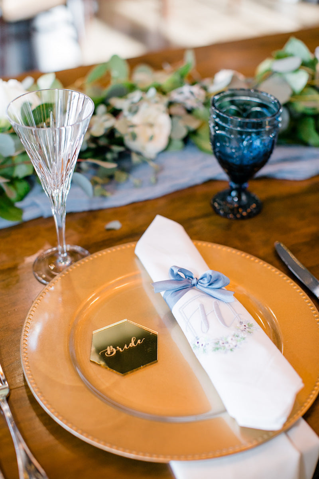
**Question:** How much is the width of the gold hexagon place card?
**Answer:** I'd say 6.2 centimeters.

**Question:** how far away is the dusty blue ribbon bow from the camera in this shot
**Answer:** Its depth is about 68.4 centimeters.

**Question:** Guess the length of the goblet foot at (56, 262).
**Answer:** Approximately 6.3 centimeters.

